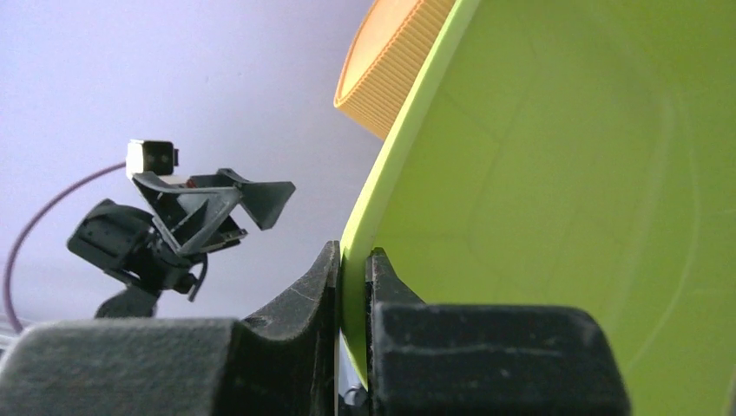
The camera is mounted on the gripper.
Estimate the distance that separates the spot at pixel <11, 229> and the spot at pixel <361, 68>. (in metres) About 0.690 m.
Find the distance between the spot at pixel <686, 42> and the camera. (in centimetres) About 24.5 cm.
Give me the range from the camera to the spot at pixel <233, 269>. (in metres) About 0.742 m.
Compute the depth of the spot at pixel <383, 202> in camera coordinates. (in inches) About 5.4 in.
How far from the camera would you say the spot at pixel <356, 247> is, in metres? About 0.125 m.
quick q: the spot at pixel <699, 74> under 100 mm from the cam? No.
